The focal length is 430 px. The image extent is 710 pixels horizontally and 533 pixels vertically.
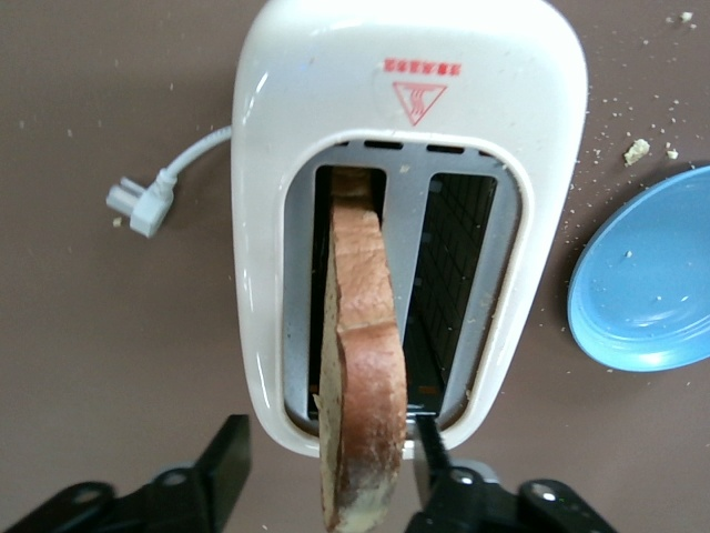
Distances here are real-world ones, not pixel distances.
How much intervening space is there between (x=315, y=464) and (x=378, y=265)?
40.6cm

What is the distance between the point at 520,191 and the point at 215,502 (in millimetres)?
142

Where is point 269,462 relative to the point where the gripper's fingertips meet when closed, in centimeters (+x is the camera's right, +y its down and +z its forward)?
(-8.9, 14.7, 30.6)

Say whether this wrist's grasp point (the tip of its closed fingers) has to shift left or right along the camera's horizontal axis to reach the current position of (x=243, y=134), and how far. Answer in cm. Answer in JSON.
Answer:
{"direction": "left", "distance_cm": 2.8}

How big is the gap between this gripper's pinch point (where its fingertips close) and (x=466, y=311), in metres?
0.075

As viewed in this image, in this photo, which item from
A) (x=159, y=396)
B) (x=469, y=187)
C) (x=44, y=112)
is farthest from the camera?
(x=159, y=396)

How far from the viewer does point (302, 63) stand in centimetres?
12.9

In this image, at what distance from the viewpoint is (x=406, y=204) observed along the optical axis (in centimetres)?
16.0

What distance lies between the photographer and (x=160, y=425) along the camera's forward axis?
43.1 cm

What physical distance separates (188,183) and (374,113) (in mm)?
212

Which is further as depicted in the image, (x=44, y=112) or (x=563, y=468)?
(x=563, y=468)

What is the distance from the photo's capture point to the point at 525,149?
147mm

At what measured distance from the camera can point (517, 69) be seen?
0.440 feet

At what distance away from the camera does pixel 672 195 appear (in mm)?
327

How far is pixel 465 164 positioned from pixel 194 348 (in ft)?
1.028

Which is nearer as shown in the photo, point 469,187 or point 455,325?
point 469,187

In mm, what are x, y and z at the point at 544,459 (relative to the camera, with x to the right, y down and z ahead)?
(216, 219, 499)

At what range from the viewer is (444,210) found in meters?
0.179

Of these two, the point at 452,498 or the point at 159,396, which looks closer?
the point at 452,498

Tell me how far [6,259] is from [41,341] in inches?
3.19

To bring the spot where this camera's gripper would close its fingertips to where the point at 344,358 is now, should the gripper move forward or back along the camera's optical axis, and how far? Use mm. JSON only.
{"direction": "back", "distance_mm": 47}

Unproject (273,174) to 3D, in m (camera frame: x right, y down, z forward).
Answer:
(-0.029, -0.033, 0.145)

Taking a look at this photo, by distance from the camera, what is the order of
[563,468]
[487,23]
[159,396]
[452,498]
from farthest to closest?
[563,468] > [159,396] > [487,23] > [452,498]

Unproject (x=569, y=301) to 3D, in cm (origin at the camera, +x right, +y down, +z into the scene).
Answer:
(17.3, 2.5, 35.1)

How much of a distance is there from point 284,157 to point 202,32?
6.91 inches

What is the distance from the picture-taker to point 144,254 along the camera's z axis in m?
0.334

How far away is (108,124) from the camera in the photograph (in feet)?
0.933
